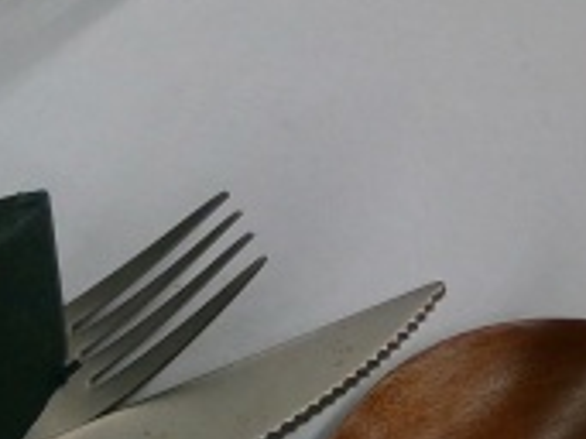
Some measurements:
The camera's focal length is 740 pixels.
- the surface at (x=378, y=399) range from camera: 13 centimeters
- the surface at (x=495, y=255) distance from viewpoint: 17 centimeters
- depth reading for the surface at (x=149, y=228): 16 centimeters
- depth order the surface at (x=498, y=234) vs the surface at (x=395, y=416) - farther: the surface at (x=498, y=234)
